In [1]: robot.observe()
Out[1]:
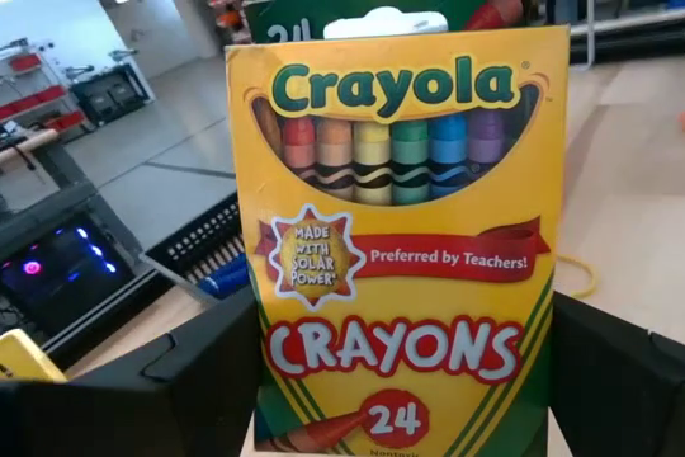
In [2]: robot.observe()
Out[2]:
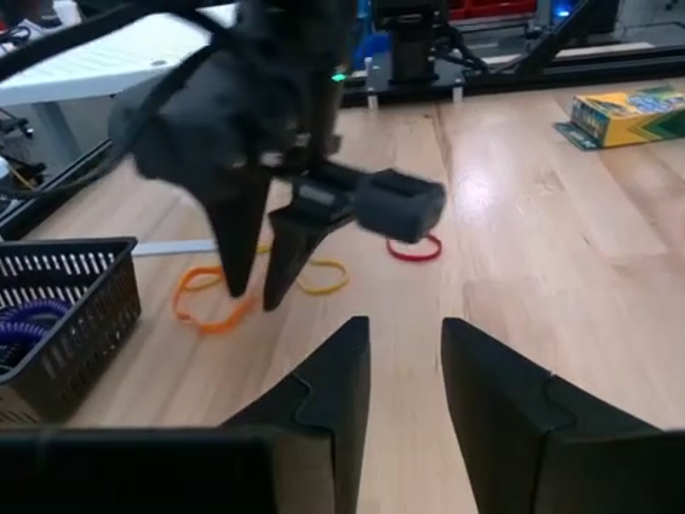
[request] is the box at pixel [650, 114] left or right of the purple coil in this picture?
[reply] right
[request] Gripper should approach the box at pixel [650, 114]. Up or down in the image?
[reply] up
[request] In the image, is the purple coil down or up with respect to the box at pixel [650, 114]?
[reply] down
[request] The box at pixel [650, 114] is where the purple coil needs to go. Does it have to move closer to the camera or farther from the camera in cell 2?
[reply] farther
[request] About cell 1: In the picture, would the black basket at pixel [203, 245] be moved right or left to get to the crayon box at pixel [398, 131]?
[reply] right
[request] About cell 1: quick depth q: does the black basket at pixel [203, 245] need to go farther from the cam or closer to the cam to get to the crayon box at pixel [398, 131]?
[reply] closer
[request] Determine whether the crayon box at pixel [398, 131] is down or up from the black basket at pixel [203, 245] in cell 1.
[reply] up
